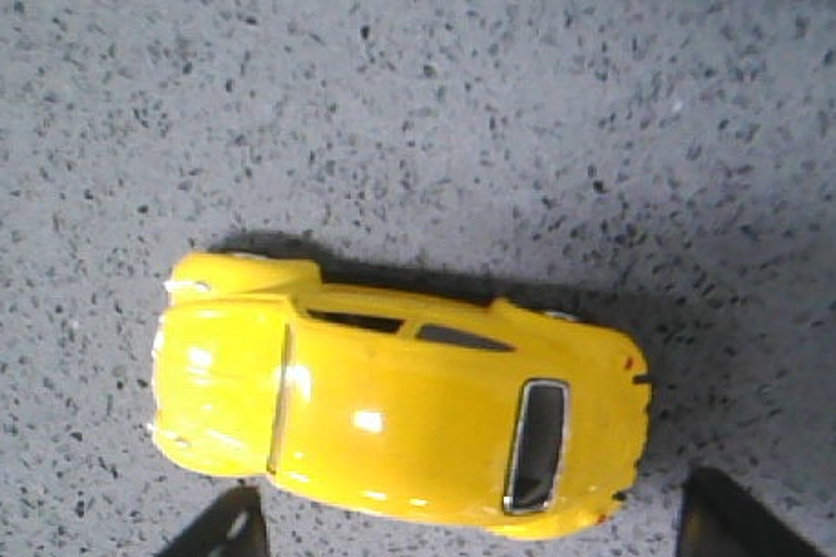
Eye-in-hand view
Operator: 0.02 meters of clearance, enough for the yellow beetle?
1) Yes 2) No
Robot: 2
Operator: How long is the yellow beetle physically?
1) 0.29 meters 2) 0.17 meters 3) 0.10 meters 4) 0.06 meters
Robot: 3
